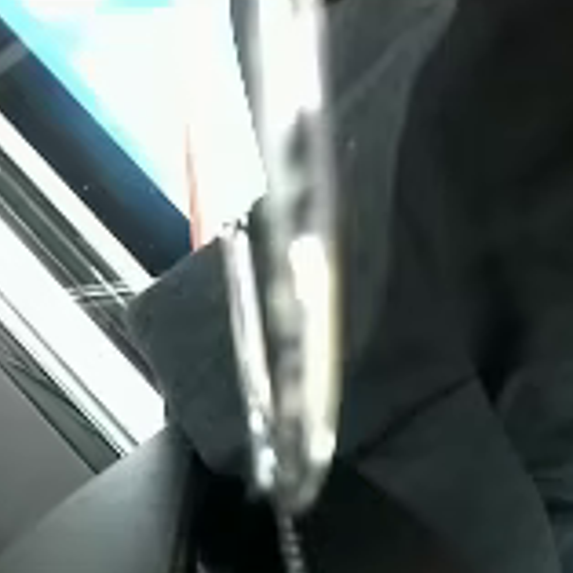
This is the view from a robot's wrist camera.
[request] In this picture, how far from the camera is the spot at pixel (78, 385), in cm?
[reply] 47.7
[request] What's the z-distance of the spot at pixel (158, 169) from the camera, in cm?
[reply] 46.6
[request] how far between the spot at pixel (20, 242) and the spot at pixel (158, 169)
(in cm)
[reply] 9.4
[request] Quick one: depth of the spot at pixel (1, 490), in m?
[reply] 0.489
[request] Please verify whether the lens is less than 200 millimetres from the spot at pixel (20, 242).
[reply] No
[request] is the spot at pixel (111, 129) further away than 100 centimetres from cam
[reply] No
